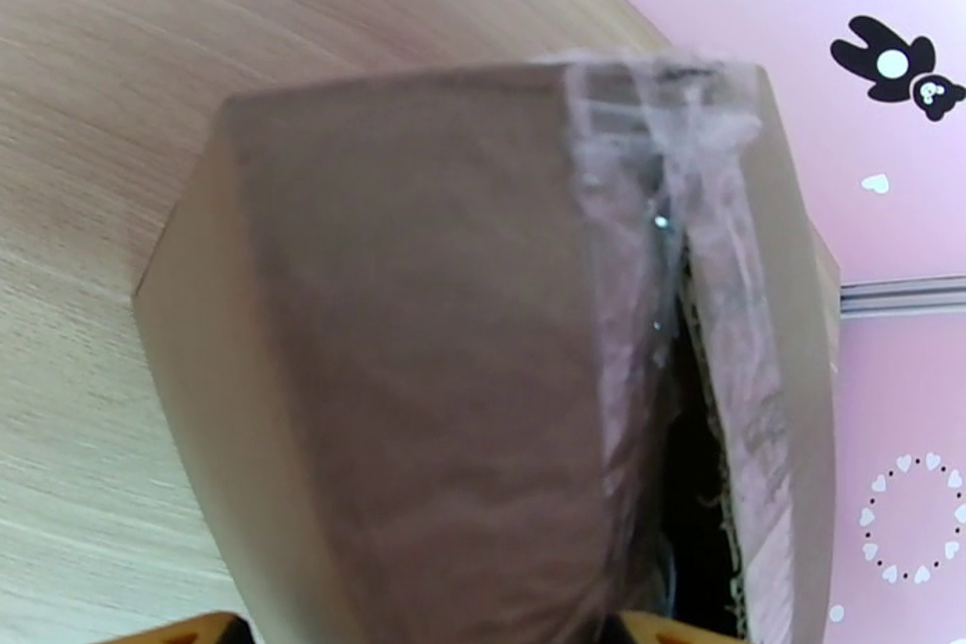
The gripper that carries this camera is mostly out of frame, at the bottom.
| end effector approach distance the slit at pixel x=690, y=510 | 0.8 centimetres. |
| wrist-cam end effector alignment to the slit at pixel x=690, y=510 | Right by 4.4 centimetres, then up by 2.1 centimetres. |
